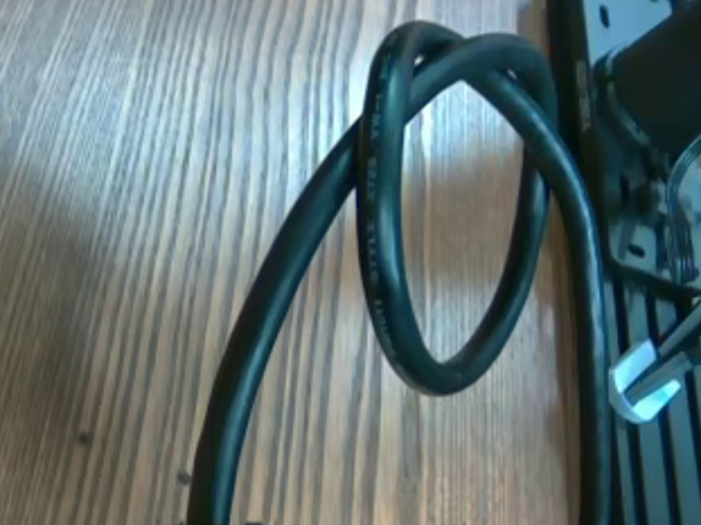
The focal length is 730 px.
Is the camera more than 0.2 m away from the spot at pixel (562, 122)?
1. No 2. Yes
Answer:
2
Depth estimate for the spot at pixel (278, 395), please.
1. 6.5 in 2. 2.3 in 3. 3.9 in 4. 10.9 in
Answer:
4
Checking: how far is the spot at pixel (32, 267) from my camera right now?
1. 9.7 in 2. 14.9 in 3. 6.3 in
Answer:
1
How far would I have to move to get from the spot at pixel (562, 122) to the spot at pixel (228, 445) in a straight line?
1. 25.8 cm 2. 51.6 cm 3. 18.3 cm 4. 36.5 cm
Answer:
4
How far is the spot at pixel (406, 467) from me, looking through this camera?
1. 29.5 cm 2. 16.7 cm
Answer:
1
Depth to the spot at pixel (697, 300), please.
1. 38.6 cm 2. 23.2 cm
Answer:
1
